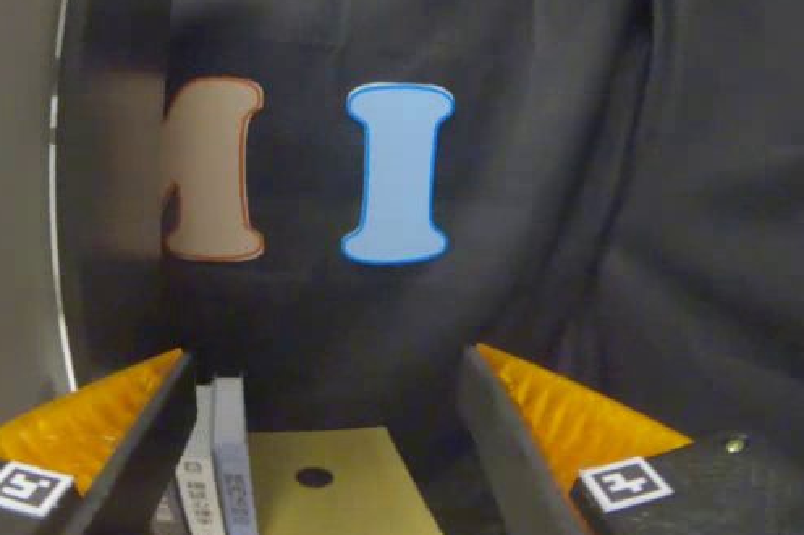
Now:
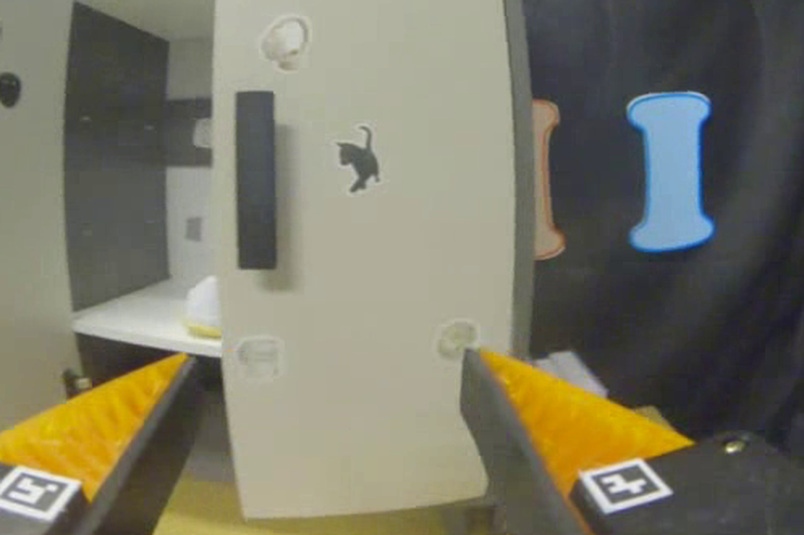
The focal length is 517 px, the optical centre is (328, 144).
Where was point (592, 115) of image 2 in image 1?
[305, 102]
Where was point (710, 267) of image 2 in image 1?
[440, 286]
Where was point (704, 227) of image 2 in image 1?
[435, 240]
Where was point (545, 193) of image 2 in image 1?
[236, 185]
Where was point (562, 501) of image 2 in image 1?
on the gripper
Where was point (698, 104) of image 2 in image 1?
[439, 100]
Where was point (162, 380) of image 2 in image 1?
on the gripper
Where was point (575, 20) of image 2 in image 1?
out of view
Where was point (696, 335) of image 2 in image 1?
[425, 355]
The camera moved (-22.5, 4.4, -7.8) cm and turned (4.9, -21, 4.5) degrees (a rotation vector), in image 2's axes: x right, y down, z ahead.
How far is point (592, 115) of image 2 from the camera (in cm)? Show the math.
Same point in image 1: (305, 102)
Lens distortion: too large to triangulate
Depth ≈ 83.4 cm
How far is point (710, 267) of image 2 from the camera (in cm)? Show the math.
Same point in image 1: (440, 286)
Lens distortion: too large to triangulate
Depth ≈ 75.1 cm
